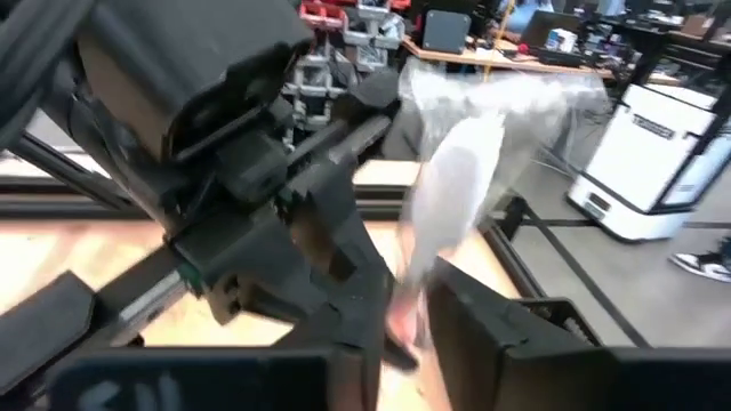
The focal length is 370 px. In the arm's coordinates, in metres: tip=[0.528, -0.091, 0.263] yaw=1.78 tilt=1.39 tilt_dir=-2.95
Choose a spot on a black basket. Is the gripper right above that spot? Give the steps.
Black basket: at (556, 309)
Where the gripper would land: (384, 350)
Gap right in the image ≈ 0.219 m
Gap up in the image ≈ 0.198 m
Image right, in the arm's axes = (cos(yaw), sin(yaw)) = (cos(1.78), sin(1.78)) = (-0.208, 0.978)
Image up, in the arm's axes = (-sin(yaw), cos(yaw)) = (-0.978, -0.208)
Move = gap right × image right + gap up × image up = 0.219 × (-0.208, 0.978) + 0.198 × (-0.978, -0.208) = (-0.239, 0.173) m
Target = tip + move = (0.528, -0.091) + (-0.239, 0.173) = (0.289, 0.082) m
Distance to move = √((-0.239)² + 0.173²) = 0.295 m
Lined up (within 0.02 m)? 0.295 ≥ 0.02, so no
